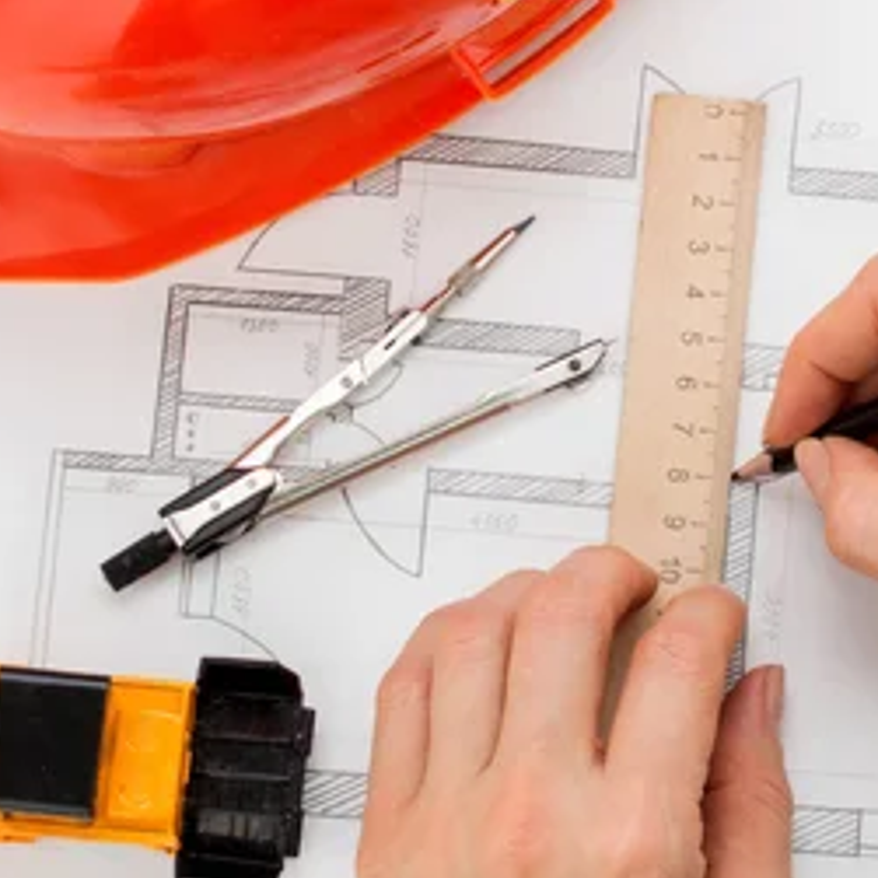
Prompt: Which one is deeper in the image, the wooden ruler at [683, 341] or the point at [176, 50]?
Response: wooden ruler at [683, 341]

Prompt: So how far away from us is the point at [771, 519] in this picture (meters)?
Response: 0.64

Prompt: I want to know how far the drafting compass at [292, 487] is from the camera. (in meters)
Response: 0.64

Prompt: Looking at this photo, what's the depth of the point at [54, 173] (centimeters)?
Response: 62

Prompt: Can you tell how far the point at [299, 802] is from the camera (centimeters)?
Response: 63

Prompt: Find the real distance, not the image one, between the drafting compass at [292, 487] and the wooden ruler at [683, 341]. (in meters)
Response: 0.09

